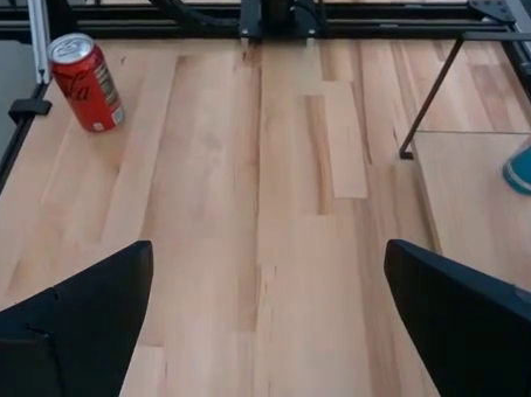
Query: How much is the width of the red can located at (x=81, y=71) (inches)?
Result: Measured across, the red can located at (x=81, y=71) comes to 2.5 inches.
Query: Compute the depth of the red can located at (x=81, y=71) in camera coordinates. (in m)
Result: The red can located at (x=81, y=71) lies at roughly 0.448 metres from the camera.
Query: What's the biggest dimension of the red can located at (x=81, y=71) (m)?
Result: Judging from the image, the red can located at (x=81, y=71) is about 0.129 metres long.
